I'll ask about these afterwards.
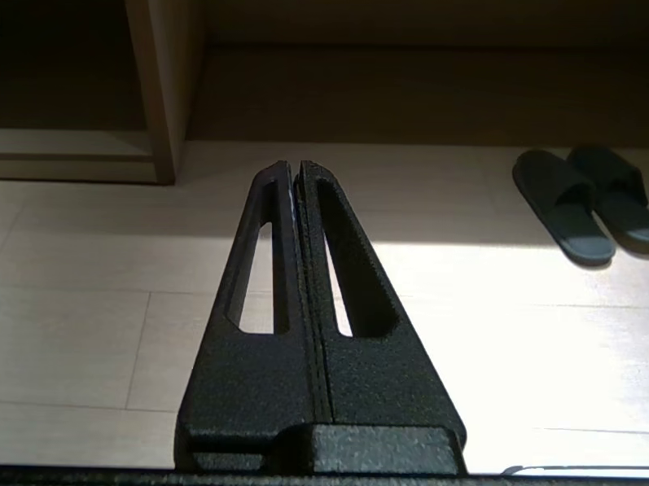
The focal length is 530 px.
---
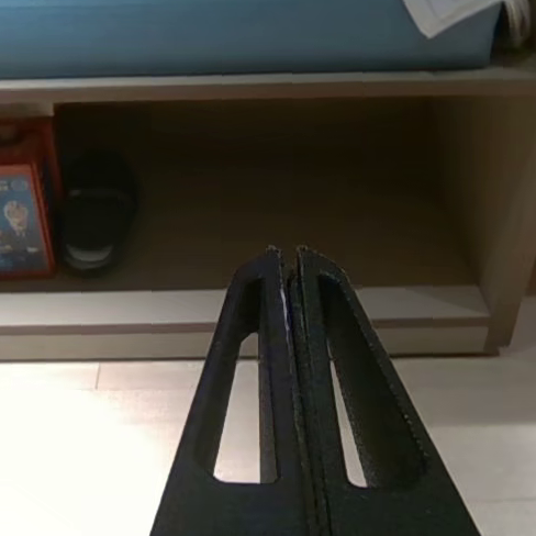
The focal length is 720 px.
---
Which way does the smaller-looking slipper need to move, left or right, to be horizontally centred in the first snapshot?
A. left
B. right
A.
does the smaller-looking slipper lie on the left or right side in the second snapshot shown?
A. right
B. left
B.
